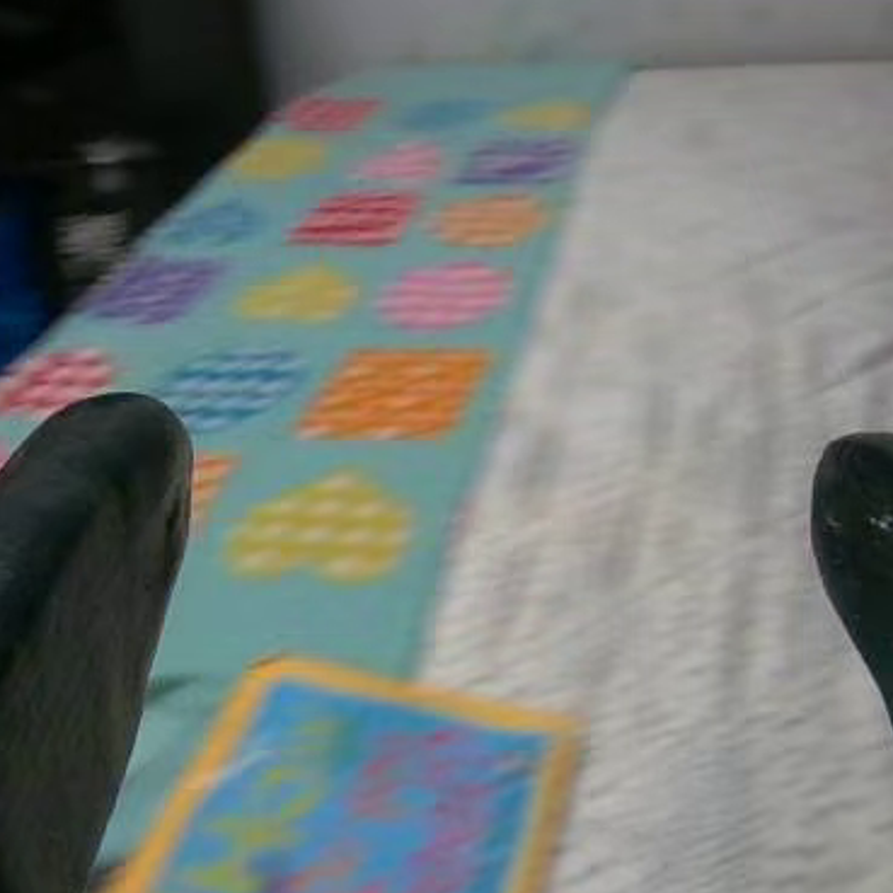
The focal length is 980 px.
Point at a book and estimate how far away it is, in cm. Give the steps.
Location: (366, 855)
Edges: (173, 792), (546, 877)
Size in pixels = sqrt((546 - 173)^2 + (877 - 792)^2) = 383 px
Actual size ≈ 18.8 cm
Distance = focal length * actual size / size in pixels = 980 * 18.8 / 383 = 48.1 cm
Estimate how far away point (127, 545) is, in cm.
8.3
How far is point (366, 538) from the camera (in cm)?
65.4
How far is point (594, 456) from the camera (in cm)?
70.0
